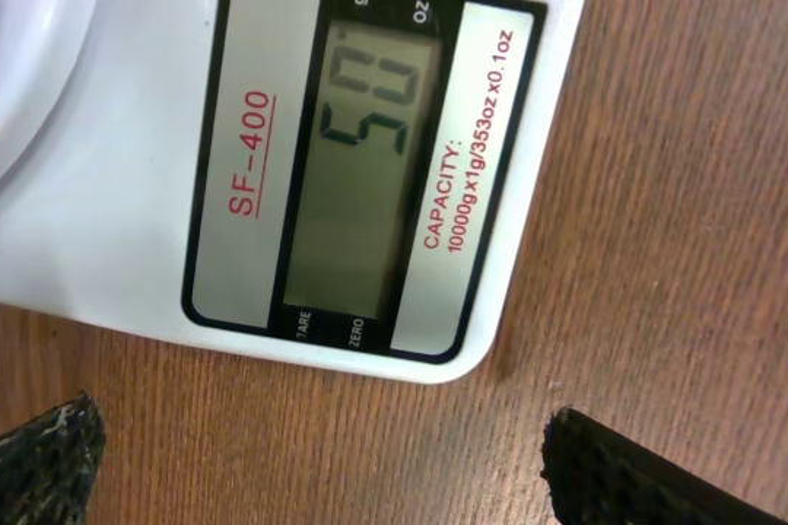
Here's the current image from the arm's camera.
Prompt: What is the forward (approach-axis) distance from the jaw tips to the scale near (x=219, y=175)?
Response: 1.4 centimetres

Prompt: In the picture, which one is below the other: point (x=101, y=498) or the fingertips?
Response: point (x=101, y=498)

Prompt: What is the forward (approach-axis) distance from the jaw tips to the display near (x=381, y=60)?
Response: 2.0 centimetres

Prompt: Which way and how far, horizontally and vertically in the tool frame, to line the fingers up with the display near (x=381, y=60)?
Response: 1.0 centimetres to the right; 6.8 centimetres up

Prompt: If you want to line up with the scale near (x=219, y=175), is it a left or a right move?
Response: left

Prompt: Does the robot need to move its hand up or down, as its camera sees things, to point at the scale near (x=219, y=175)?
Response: up

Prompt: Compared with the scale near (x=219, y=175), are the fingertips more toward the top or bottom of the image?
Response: bottom

